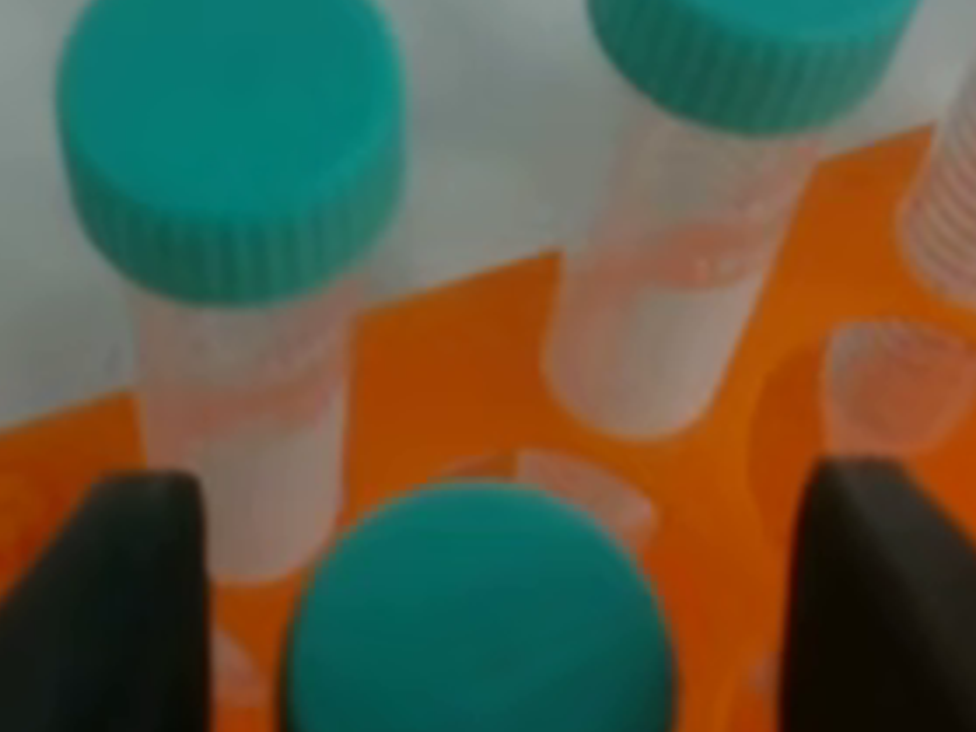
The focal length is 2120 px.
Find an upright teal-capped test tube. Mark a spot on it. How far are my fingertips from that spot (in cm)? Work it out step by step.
Where the fingertips would meet: at (504, 622), depth ≈ 12.4 cm
Upright teal-capped test tube: at (481, 688), depth ≈ 10.1 cm
Forward = object depth - fingertip depth = 10.1 - 12.4 = -2.3 cm
Right of the fingertips ≈ -0.2 cm
Down from the fingertips ≈ -0.2 cm
Distance = sqrt(forward^2 + right^2 + down^2) = sqrt((-2.3)^2 + (-0.2)^2 + (-0.2)^2) = 2.3 cm
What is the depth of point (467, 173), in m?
0.258
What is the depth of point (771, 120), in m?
0.130
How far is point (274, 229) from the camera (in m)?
0.115
